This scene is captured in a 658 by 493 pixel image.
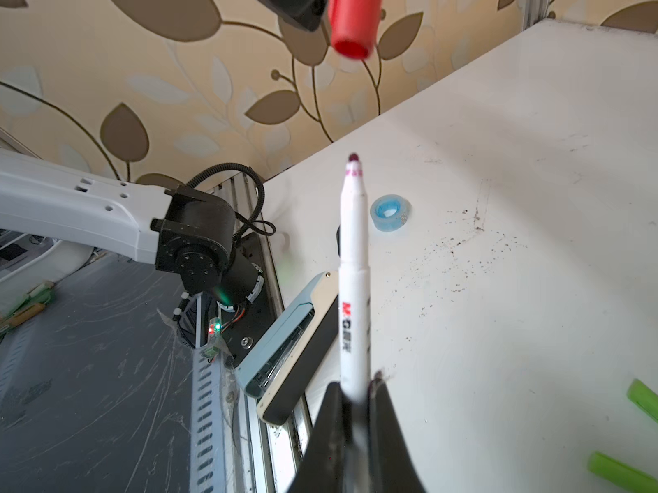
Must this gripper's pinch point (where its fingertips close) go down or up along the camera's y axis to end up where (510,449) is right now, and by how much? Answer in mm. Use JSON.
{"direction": "down", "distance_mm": 101}

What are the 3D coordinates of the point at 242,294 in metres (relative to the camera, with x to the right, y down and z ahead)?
(-0.110, 0.058, 0.377)

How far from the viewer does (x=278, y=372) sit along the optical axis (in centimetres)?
28.9

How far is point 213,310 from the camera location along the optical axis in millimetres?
394

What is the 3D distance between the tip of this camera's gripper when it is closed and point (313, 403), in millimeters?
223

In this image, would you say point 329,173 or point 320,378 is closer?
point 320,378

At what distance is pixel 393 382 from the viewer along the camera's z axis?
27.0 cm

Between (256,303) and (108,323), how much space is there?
29.0 centimetres

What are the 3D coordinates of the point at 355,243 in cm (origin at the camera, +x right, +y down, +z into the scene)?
(0.8, -0.1, 8.1)

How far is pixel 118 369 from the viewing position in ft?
1.39

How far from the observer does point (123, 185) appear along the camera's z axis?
11.65 inches

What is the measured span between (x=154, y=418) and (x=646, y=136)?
2.221 feet

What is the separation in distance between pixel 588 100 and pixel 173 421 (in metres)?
0.68

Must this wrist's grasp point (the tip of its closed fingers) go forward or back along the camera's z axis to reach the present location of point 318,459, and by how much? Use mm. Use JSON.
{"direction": "back", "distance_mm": 32}

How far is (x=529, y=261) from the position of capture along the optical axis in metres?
0.28

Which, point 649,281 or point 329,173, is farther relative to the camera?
point 329,173

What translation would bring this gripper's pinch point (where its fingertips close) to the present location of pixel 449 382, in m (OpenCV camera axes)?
(0.105, 0.070, 0.154)

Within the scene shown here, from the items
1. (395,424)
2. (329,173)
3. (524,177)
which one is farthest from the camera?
(329,173)

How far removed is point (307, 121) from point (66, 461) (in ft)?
2.00

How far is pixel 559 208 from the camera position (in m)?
0.30

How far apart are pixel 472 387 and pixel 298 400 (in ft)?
0.56

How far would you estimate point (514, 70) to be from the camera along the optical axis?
477 millimetres

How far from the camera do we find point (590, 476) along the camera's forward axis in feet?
0.59

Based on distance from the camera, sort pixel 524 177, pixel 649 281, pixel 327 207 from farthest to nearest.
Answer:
pixel 327 207 > pixel 524 177 > pixel 649 281

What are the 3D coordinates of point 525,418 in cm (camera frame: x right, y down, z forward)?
(16.0, 13.1, 21.3)

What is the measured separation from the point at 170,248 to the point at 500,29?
0.79m
